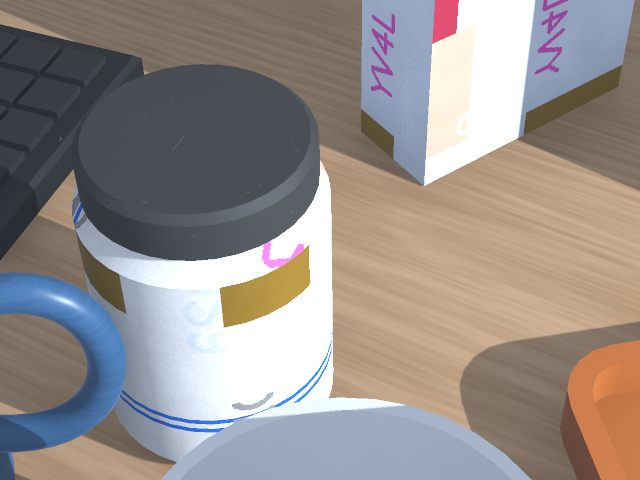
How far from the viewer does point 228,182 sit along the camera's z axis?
0.951 ft

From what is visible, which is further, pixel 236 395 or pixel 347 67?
pixel 347 67

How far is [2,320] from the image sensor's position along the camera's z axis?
0.391m

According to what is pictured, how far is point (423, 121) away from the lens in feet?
1.355

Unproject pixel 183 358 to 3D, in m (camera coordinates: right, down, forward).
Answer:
(-0.034, 0.029, 0.311)

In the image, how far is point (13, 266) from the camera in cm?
40.8

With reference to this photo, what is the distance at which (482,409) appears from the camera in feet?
1.193

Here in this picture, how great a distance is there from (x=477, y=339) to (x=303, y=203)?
0.349 feet

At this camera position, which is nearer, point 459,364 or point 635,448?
point 635,448

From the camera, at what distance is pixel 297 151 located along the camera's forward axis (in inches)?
11.70

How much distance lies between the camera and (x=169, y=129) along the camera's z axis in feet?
0.997

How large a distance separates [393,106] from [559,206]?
6.5 cm

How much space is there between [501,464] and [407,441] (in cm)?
2.1

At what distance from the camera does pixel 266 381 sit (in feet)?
1.061

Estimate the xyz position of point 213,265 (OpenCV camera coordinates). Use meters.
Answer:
(-0.025, 0.006, 0.294)

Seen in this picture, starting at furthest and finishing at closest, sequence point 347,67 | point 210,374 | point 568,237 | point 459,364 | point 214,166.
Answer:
point 347,67, point 568,237, point 459,364, point 210,374, point 214,166

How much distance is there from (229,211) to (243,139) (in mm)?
25
